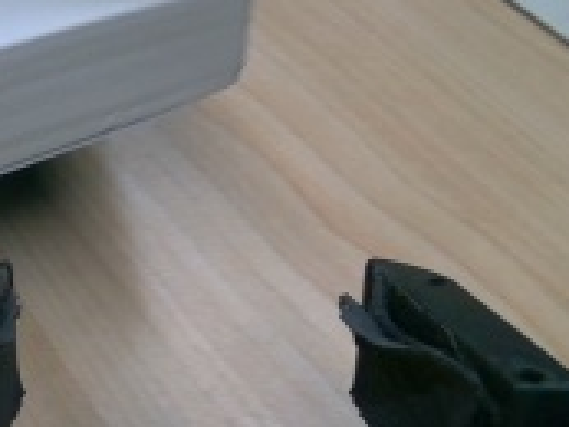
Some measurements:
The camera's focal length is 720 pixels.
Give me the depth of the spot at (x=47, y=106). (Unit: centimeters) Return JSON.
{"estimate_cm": 11.7}
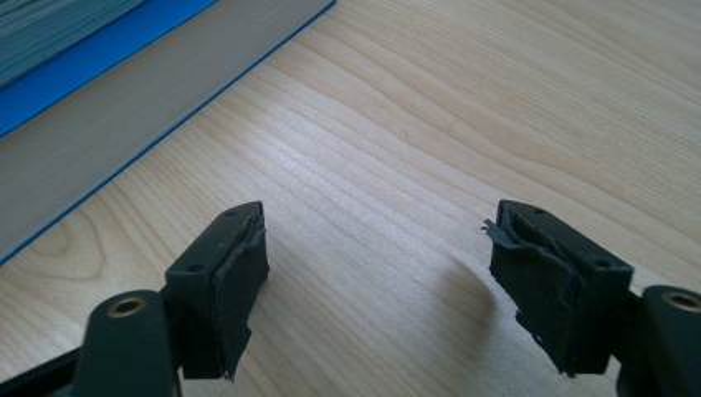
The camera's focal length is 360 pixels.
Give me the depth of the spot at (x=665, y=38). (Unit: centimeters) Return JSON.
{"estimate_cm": 18.5}
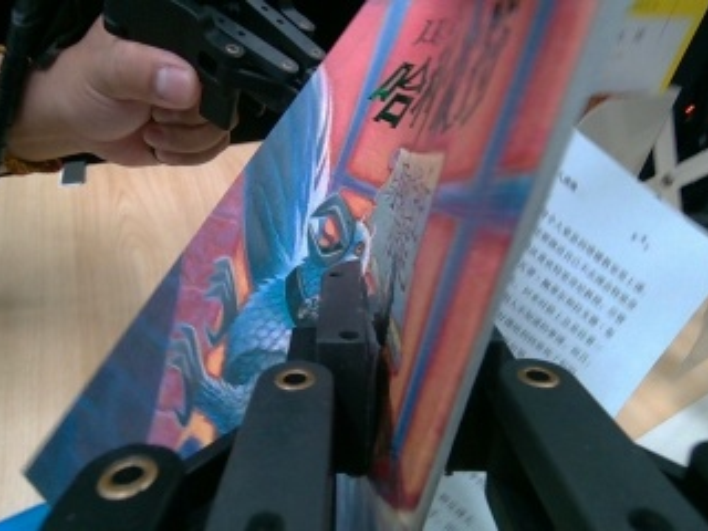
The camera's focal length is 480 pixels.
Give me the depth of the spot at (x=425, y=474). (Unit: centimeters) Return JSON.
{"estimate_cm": 6.8}
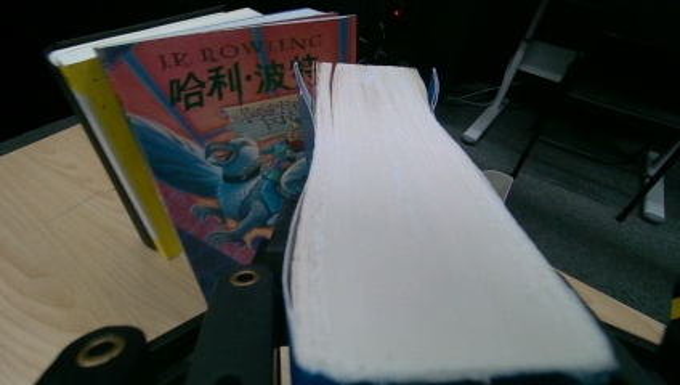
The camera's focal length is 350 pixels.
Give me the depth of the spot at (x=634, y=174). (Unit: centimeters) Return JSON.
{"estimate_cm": 155.9}
